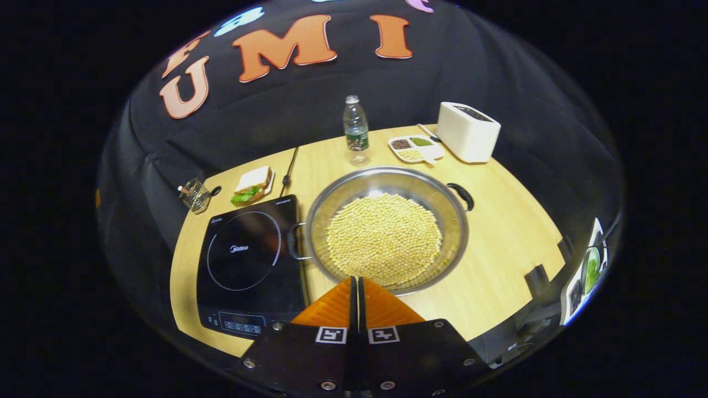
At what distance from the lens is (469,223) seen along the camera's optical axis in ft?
1.046

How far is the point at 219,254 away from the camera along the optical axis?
27.3cm

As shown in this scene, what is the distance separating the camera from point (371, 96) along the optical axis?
576 millimetres

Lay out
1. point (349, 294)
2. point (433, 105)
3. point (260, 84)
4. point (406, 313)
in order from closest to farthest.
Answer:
point (406, 313), point (349, 294), point (260, 84), point (433, 105)

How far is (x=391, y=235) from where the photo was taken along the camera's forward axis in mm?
309

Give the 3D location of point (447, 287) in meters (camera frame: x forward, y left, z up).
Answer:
(0.238, -0.157, -0.162)

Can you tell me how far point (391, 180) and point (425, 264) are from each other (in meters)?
0.202

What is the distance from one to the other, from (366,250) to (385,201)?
127mm

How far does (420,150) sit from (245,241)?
536 mm

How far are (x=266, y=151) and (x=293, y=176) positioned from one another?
30.2 cm

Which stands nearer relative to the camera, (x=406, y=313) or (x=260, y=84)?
(x=406, y=313)

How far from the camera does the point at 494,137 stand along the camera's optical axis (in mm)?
359

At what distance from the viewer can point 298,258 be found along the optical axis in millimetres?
268

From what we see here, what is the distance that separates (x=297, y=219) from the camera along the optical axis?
0.334 metres

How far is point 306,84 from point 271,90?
131 millimetres

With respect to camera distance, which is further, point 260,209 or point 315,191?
point 315,191

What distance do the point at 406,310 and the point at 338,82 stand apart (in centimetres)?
72.2

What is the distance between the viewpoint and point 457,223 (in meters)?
0.258

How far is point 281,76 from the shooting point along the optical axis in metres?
0.430

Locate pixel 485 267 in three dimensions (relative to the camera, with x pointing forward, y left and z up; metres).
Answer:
(0.245, -0.244, -0.136)

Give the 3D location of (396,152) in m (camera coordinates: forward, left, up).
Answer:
(0.503, -0.124, 0.174)

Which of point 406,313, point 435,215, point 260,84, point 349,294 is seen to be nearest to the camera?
point 406,313

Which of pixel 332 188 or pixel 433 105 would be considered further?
pixel 433 105
